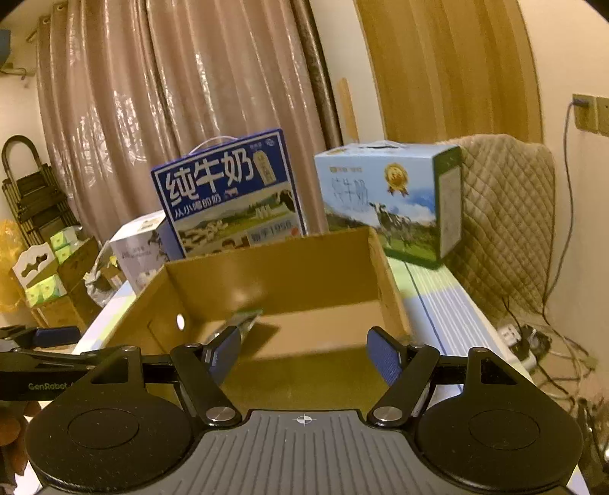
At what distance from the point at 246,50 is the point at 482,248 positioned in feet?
4.425

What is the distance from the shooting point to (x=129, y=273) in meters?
0.501

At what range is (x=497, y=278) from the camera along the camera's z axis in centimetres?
65.0

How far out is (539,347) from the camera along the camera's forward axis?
1.748ft

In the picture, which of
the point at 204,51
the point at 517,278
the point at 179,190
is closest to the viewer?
the point at 179,190

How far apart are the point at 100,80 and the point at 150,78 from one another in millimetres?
411

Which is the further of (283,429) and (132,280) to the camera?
(132,280)

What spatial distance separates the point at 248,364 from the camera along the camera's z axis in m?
0.216

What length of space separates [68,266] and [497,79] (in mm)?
1663

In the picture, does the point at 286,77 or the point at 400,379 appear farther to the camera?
the point at 286,77

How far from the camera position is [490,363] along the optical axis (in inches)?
2.85

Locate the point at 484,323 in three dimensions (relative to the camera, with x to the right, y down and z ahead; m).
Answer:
(0.252, 0.084, 0.334)

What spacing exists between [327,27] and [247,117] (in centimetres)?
64.6

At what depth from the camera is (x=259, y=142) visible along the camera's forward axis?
16.99 inches

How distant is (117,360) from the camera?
73 millimetres

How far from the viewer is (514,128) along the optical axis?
533mm

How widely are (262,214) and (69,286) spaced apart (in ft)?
3.430

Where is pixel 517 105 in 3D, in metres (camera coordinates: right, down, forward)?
(0.561, -0.417, 0.503)

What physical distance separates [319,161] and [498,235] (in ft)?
1.604

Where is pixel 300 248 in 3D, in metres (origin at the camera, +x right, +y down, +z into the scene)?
(-0.004, -0.022, 0.398)

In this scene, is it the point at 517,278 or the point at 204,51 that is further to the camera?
the point at 204,51

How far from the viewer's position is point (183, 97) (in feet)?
3.979

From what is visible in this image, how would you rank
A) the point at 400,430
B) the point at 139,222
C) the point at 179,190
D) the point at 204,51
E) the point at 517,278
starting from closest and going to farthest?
1. the point at 400,430
2. the point at 179,190
3. the point at 139,222
4. the point at 517,278
5. the point at 204,51
